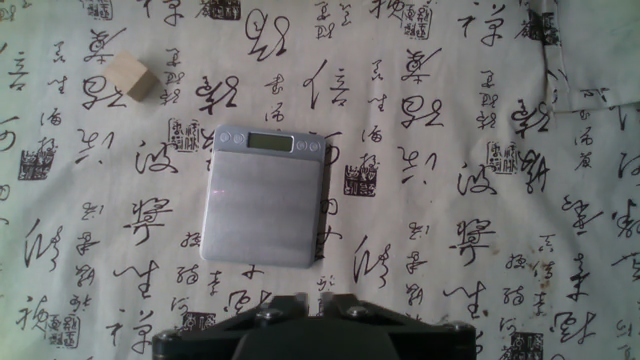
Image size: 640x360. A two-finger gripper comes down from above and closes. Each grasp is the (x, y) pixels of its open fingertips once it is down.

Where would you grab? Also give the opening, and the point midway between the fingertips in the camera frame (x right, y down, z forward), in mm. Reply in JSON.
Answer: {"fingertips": [[102, 103], [162, 52]], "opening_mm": 73, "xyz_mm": [-179, -93, 427]}

